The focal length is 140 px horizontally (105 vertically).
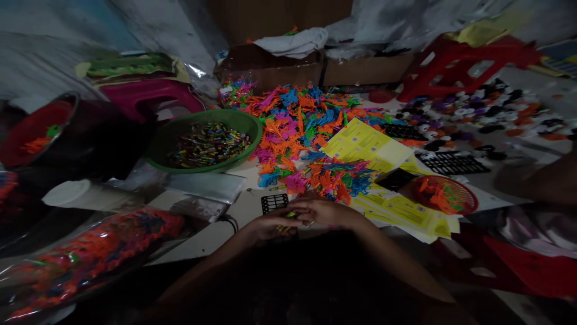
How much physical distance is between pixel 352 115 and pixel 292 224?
54.0 centimetres

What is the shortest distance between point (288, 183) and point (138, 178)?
19.75 inches

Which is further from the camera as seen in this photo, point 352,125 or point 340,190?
point 352,125

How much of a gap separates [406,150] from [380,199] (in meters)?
0.266

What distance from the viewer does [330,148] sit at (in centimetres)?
53.1

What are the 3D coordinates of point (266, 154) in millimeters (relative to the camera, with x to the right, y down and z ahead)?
(-58, -40, 544)

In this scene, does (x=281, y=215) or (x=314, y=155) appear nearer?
(x=281, y=215)

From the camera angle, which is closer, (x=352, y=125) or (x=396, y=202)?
(x=396, y=202)

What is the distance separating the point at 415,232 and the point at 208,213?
569mm

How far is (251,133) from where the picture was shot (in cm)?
56.5

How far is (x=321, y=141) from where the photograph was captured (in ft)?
1.781

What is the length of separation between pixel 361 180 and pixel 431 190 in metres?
0.189

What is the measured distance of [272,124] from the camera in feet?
1.680

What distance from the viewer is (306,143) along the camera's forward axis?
1.812 feet

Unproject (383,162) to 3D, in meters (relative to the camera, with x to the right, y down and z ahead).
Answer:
(0.360, -0.001, 0.505)

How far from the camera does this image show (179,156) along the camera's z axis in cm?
48.1

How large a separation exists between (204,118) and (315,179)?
59.8 cm

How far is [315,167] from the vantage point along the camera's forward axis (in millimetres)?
476

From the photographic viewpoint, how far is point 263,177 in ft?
1.582

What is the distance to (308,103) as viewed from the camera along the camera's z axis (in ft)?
1.706

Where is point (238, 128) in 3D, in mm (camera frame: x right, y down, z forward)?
(-180, -187, 593)

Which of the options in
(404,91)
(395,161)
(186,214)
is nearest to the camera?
(186,214)

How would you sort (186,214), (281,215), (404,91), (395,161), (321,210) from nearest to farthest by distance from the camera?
(321,210), (281,215), (186,214), (395,161), (404,91)
